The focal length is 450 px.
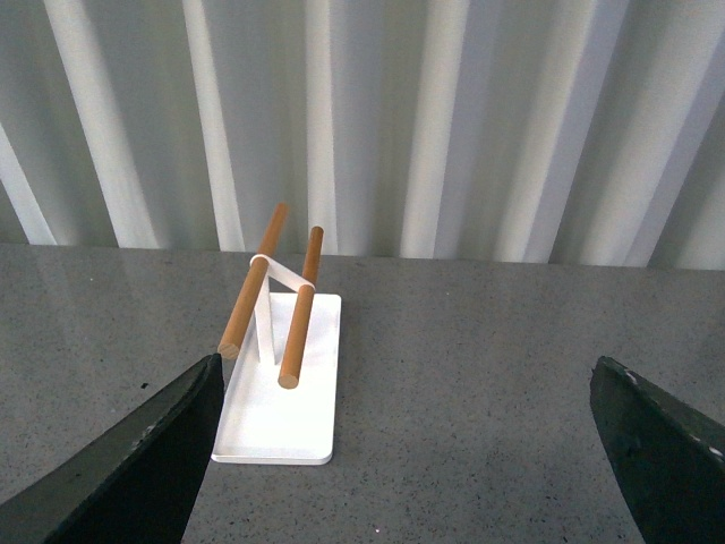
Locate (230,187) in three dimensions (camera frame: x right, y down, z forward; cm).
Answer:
(-18.6, -12.9, 63.8)

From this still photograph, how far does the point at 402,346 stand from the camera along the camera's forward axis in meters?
0.528

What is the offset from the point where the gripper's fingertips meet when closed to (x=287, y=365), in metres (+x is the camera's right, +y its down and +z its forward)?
(-0.064, 0.042, 0.230)

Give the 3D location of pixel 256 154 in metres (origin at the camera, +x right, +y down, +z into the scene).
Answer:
(-0.149, -0.175, 0.636)

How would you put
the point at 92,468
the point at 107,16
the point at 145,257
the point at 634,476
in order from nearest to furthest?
the point at 92,468, the point at 634,476, the point at 107,16, the point at 145,257

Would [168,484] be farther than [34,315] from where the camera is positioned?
No

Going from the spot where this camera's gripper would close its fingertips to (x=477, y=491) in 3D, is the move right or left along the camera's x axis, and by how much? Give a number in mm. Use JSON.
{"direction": "right", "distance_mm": 87}

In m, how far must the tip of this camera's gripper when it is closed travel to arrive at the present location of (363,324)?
0.461

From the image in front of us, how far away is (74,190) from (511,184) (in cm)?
66.7

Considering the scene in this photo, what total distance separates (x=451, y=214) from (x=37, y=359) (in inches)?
21.86

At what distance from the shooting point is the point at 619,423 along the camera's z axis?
90mm

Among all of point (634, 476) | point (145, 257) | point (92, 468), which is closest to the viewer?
point (92, 468)

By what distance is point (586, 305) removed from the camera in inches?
24.42

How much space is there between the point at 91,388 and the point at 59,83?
16.53 inches

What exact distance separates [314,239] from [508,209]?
0.340m

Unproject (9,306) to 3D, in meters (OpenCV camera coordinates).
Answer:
(-0.443, 0.035, 0.561)

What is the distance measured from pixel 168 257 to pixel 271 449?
1.303ft

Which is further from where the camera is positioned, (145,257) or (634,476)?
(145,257)

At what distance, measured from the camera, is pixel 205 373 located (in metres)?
0.089

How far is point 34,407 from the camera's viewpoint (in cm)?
42.9

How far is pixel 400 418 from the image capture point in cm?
43.8

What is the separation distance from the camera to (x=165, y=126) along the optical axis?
63.6 cm

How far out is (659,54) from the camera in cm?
57.2

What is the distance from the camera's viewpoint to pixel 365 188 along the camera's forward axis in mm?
663

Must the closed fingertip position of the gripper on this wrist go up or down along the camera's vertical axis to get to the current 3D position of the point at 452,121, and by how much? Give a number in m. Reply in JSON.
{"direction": "up", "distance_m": 0.229}

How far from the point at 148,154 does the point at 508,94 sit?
507 millimetres

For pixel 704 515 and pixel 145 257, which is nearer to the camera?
pixel 704 515
